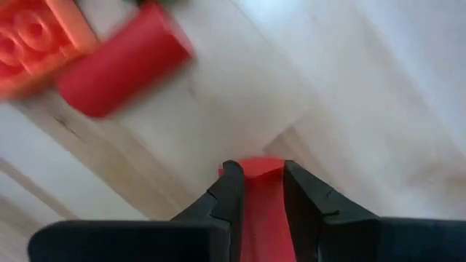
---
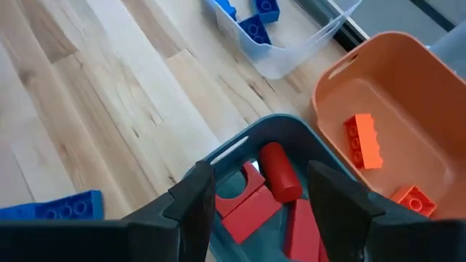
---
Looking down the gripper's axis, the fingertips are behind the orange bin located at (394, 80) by 20.5 centimetres.
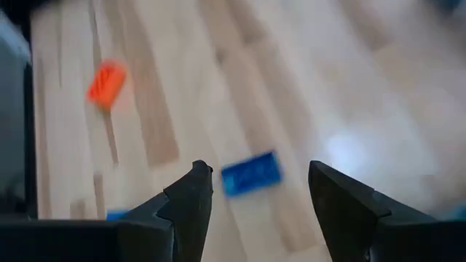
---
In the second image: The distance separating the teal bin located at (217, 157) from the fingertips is 12.3 centimetres.
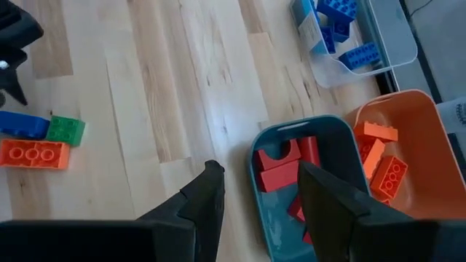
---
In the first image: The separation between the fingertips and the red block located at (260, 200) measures 1.4 centimetres.
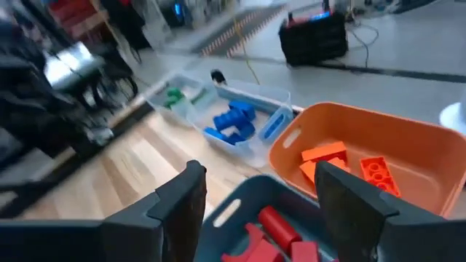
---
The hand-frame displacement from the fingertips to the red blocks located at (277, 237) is 4.2 centimetres right, 18.1 centimetres down and 14.7 centimetres forward.
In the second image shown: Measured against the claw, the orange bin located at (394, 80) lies right.
